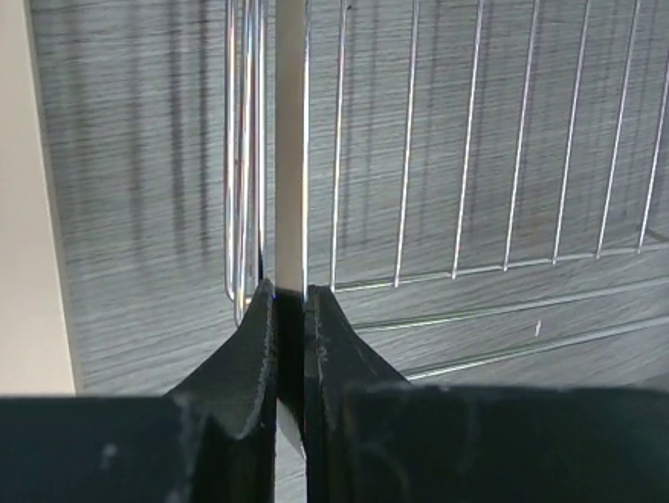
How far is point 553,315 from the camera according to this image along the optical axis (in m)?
0.330

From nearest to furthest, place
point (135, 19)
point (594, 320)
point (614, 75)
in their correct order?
point (135, 19), point (614, 75), point (594, 320)

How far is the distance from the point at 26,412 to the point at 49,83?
180mm

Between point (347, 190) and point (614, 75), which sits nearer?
point (347, 190)

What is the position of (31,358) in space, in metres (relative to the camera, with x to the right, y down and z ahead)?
(-0.100, 0.035, 0.194)

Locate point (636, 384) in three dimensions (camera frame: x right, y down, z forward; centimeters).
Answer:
(18.8, 8.3, 38.3)

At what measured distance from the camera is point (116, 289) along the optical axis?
0.702 feet

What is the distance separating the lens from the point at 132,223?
21.1 centimetres

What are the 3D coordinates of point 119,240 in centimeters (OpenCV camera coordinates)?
(-7.6, -0.4, 21.0)

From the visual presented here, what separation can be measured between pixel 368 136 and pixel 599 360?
21.2 centimetres

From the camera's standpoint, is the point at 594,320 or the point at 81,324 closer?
the point at 81,324

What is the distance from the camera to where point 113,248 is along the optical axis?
210 mm

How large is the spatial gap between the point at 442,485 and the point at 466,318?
27.5 centimetres

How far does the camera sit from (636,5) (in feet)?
0.981

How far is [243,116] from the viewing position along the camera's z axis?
219mm

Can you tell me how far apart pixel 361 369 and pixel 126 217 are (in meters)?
0.142

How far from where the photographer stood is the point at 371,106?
0.802 ft

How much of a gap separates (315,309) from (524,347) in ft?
0.751

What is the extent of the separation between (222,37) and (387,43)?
6.9 cm

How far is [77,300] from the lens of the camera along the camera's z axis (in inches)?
8.21

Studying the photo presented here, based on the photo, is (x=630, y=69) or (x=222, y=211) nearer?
(x=222, y=211)

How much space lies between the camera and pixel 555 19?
27.8 cm

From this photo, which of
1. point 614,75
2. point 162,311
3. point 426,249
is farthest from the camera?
point 614,75
